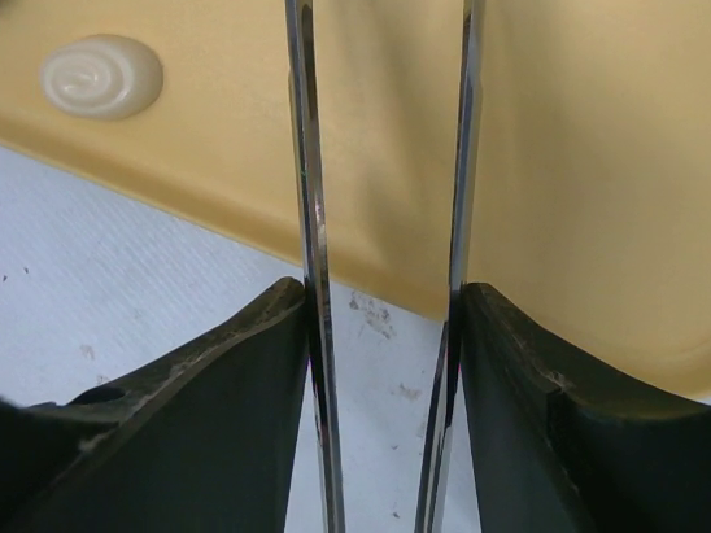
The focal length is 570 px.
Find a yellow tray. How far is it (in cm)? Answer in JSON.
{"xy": [709, 118], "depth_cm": 15.8}
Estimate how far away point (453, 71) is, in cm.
16.6
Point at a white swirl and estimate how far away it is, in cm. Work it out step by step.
Position in the image: (101, 73)
Edge pixels: (42, 77), (161, 77)
Apparent span = 161 - 42 = 119 px
Real span ~ 3.5 cm
Depth = focal length * real span / apparent span = 570 * 3.5 / 119 = 16.8 cm
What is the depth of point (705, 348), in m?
0.179
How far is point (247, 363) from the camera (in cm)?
8.9
